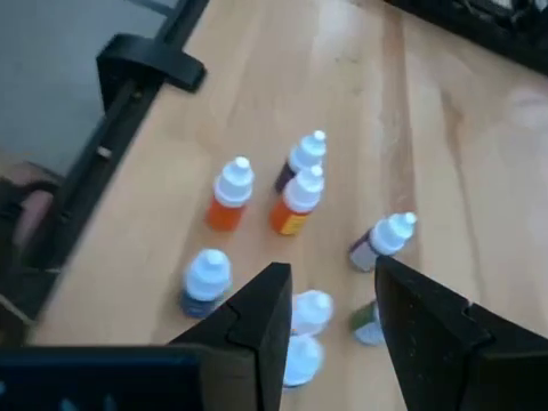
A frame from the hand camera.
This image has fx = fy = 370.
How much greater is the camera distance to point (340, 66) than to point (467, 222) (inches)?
2.1
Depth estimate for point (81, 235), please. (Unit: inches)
7.0
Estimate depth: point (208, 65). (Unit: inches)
10.4
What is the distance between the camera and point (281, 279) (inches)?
3.5
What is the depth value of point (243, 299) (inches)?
3.0
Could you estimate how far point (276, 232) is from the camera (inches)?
8.2
